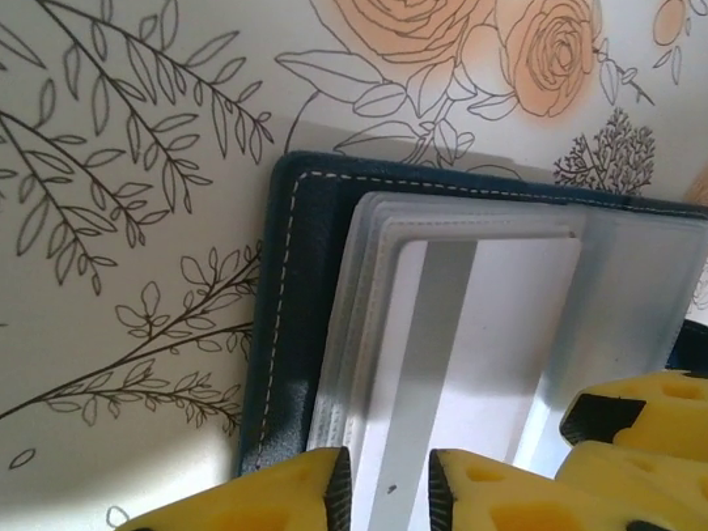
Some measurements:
The depth of pixel (x=507, y=228) is 10.2 cm.
Comparing pixel (x=526, y=462) and pixel (x=42, y=521), the more distant object is pixel (x=526, y=462).
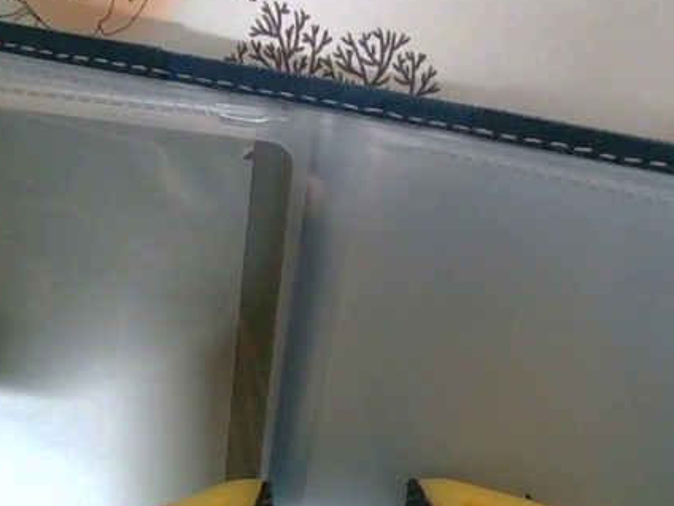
The depth of pixel (x=414, y=177) is 8.2 cm.
